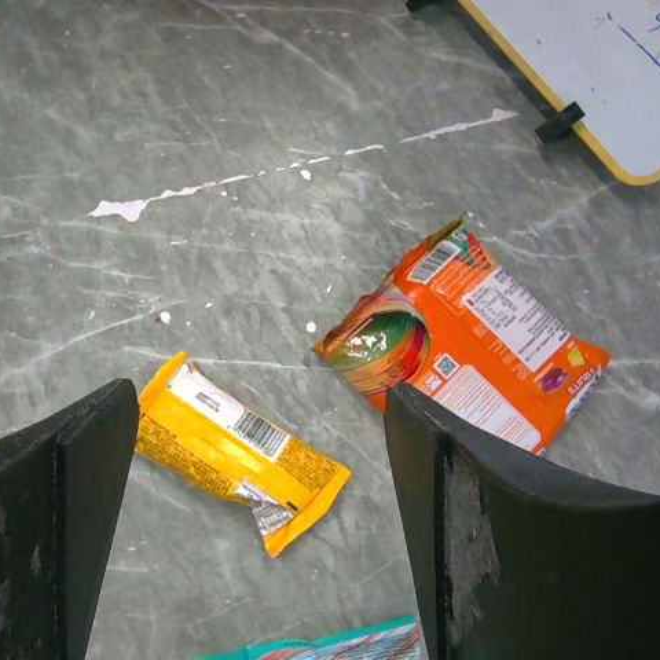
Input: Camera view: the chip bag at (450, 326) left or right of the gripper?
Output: right
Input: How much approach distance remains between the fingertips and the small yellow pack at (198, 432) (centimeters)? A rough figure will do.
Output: 7
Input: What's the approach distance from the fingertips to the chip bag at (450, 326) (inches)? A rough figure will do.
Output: 5
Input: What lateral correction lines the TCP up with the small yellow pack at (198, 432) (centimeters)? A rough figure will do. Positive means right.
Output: -4
